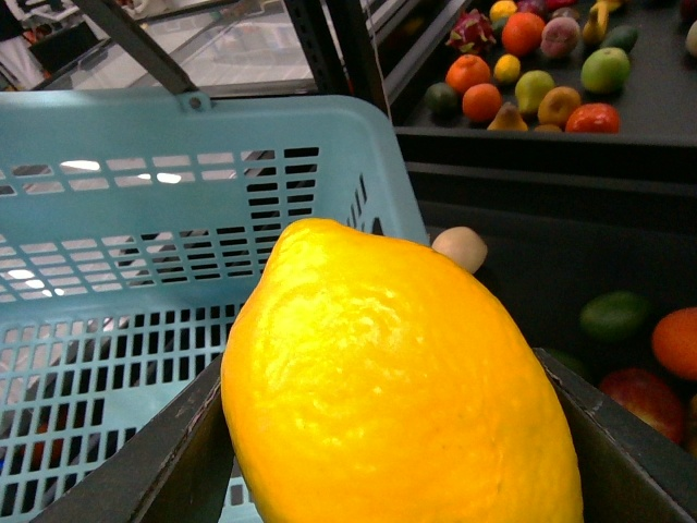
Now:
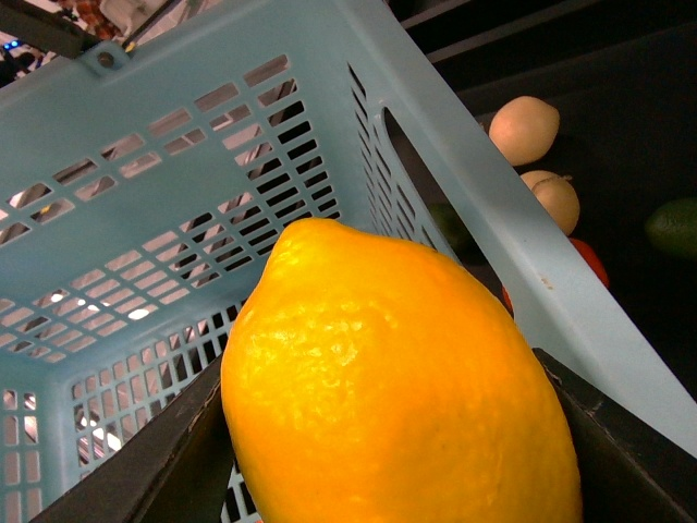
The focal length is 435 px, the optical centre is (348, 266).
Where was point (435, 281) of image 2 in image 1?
moved
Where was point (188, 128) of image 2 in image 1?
[227, 167]
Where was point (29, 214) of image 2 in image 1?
[70, 179]
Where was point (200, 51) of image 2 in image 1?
[264, 124]
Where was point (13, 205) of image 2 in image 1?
[62, 168]
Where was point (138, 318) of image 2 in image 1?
[99, 291]
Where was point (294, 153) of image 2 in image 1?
[291, 211]
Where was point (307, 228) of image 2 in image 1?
moved
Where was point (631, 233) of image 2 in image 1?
hidden
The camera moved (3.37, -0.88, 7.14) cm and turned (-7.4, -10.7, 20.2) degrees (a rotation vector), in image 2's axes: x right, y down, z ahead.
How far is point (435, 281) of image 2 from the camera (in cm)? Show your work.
In image 1: it moved, so can't triangulate
Estimated depth ≈ 7.7 cm
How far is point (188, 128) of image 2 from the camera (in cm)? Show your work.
In image 1: (227, 167)
Lens distortion: small
Without the rotation = (227, 167) rotated by (7.4, 10.7, -20.2) degrees = (271, 146)
Disparity in x = 271 - 188 = 83 px
Pixels from centre = 271 - 348 = -77 px
Depth = (focal length × move right - pixels from centre × move ahead) / disparity = (435 × 3.37 - (-77) × 7.14) / 83 = (1465.95 - (-549.78)) / 83 = 2015.73 / 83 = 24.3 cm
